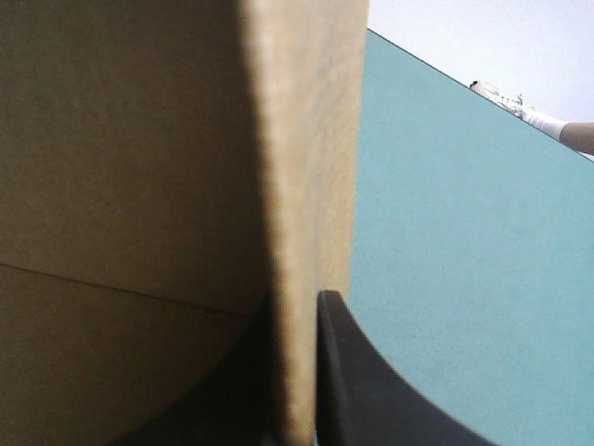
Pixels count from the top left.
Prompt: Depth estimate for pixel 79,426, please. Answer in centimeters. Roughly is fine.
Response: 17 cm

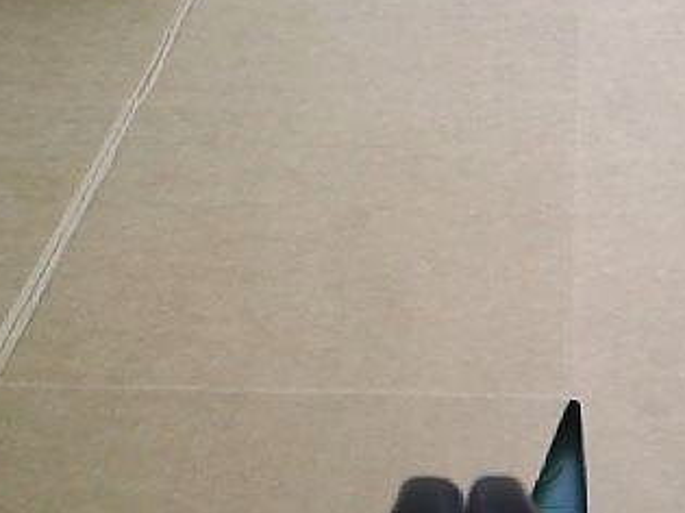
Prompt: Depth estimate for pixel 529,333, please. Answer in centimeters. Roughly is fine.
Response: 31 cm

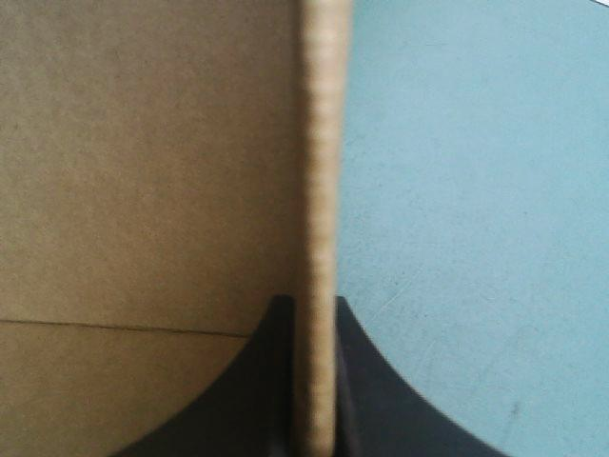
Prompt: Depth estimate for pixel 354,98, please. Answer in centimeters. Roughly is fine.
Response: 40 cm

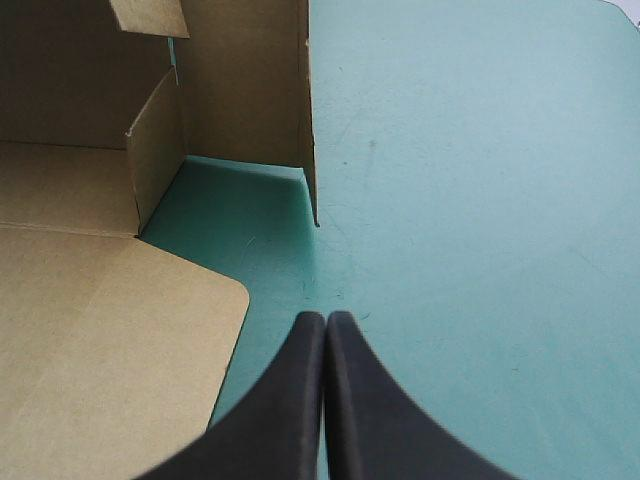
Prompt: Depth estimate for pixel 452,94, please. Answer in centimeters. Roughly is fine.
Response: 50 cm

